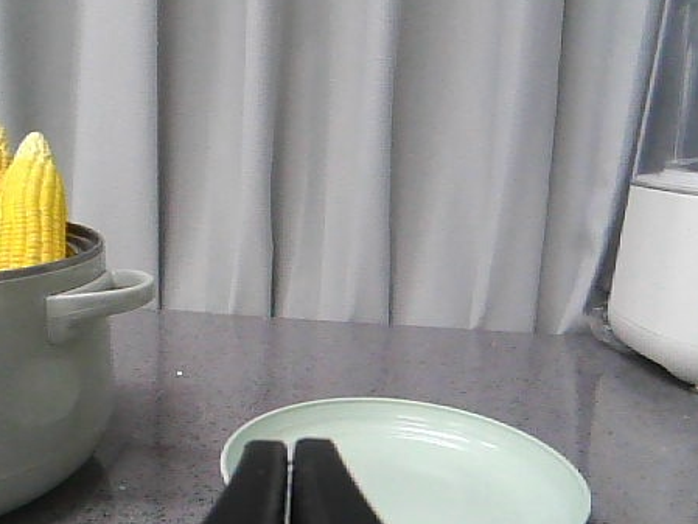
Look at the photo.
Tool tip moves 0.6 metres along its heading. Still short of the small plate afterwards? No.
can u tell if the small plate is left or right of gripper The small plate is positioned to the gripper's right.
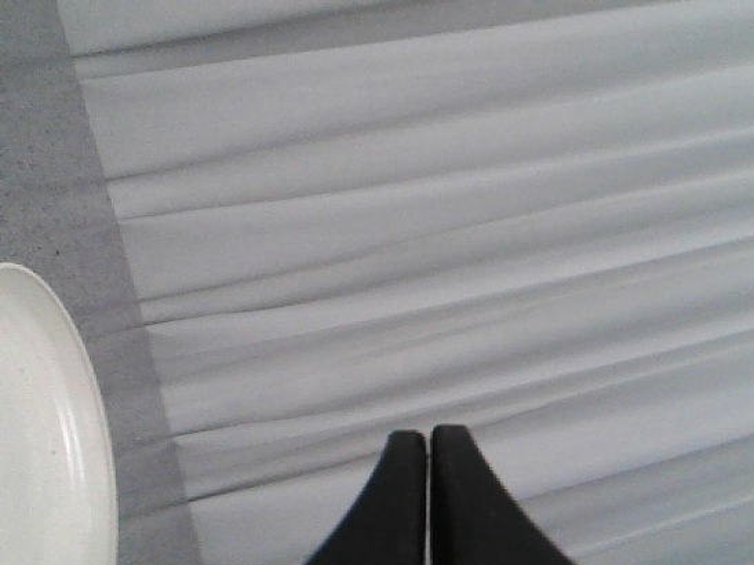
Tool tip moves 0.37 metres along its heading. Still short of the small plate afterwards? No.
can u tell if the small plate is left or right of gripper The small plate is positioned to the gripper's left.
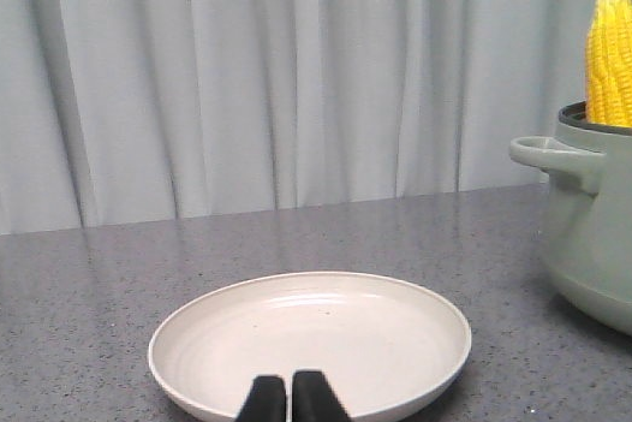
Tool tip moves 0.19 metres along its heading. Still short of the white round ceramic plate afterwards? Yes.
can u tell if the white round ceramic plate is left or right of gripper The white round ceramic plate is positioned to the gripper's right.
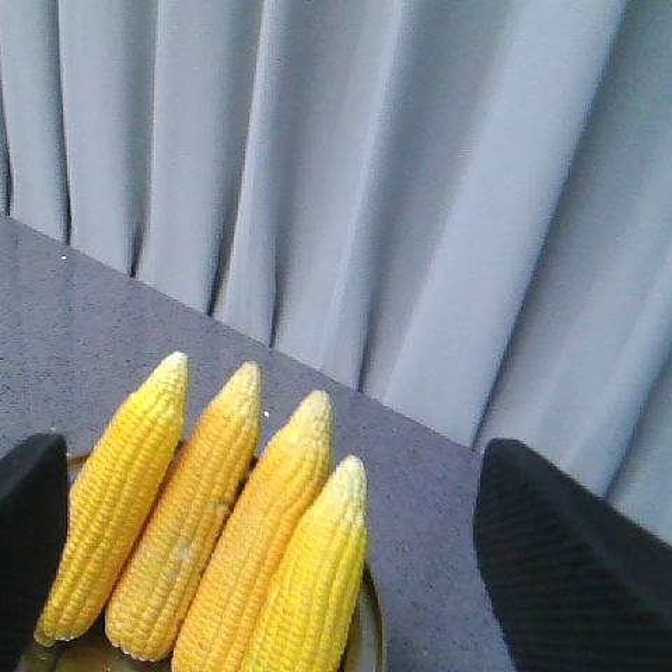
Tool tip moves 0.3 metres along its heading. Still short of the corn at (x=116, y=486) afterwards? No.
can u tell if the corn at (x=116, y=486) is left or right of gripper The corn at (x=116, y=486) is positioned to the gripper's left.
